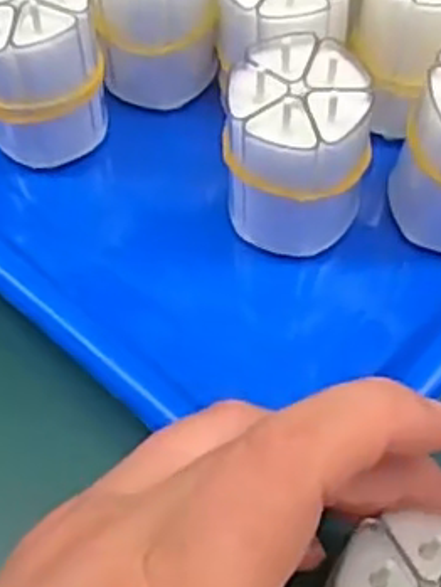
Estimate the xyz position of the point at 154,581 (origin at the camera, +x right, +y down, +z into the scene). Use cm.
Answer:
(-1.1, 4.9, 16.3)

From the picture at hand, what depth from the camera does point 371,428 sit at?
0.581 ft

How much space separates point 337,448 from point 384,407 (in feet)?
0.05

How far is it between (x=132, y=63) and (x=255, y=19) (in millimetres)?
59

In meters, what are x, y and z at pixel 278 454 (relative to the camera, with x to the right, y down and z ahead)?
(0.010, 0.028, 0.169)

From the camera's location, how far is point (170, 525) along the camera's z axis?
170 millimetres

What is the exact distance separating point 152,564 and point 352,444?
42 mm

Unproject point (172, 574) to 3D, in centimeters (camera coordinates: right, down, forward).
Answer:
(-0.8, 4.8, 16.3)

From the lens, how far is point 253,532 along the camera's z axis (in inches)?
6.45

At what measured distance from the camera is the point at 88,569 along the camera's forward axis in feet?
0.56

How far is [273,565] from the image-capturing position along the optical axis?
0.544 ft

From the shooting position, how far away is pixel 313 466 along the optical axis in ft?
0.56

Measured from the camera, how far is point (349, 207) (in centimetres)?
29.6

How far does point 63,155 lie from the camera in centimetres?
31.7

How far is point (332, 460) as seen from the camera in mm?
172
